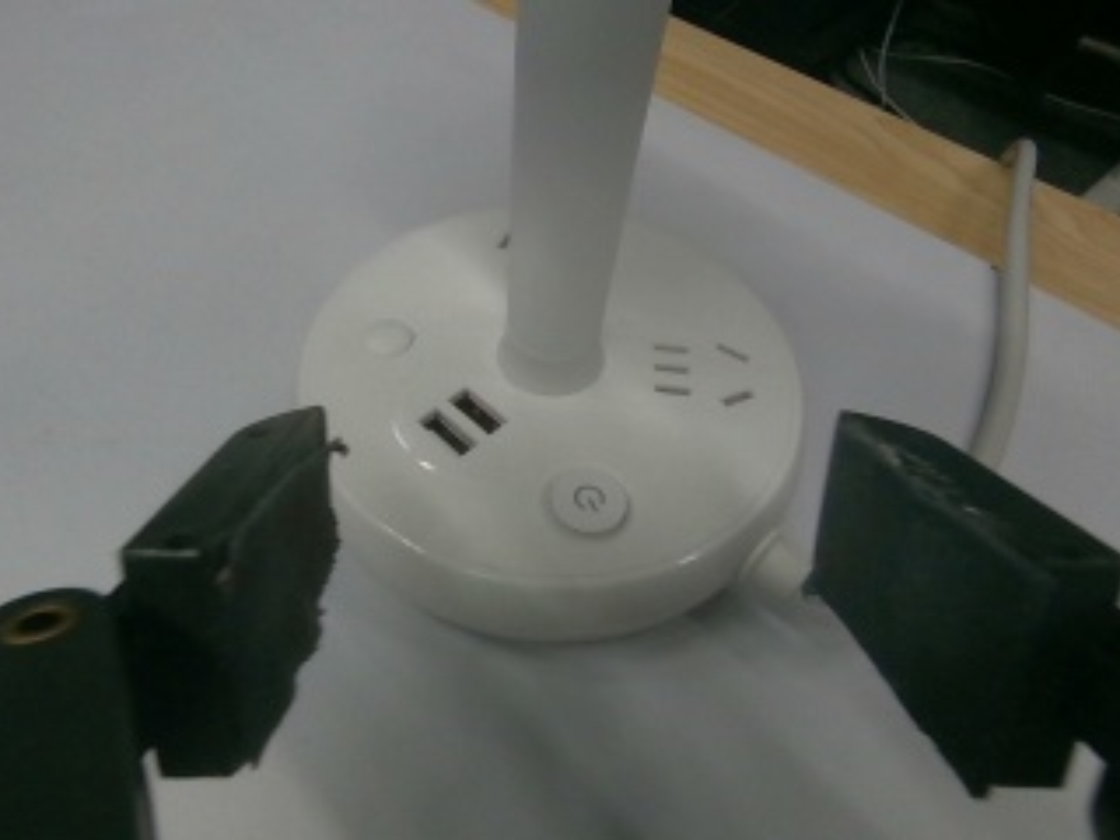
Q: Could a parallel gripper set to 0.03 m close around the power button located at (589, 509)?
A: yes
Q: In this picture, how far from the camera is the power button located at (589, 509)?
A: 0.151 m
